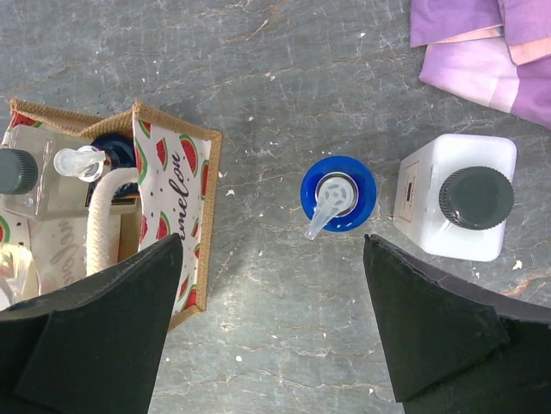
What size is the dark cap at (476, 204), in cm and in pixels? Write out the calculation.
Physical span: about 3.4 cm
Endpoints: (476, 166), (476, 229)
Span in pixels = 229 - 166 = 63 px
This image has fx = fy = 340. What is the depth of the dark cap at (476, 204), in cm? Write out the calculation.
Distance from the camera = focal length * physical span / span in pixels = 340 * 3.4 / 63 = 18.3 cm
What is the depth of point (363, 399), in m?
0.379
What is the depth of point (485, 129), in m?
0.339
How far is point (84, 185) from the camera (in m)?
0.304
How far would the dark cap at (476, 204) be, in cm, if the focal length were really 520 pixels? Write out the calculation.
Distance from the camera = focal length * physical span / span in pixels = 520 * 3.4 / 63 = 28.1 cm
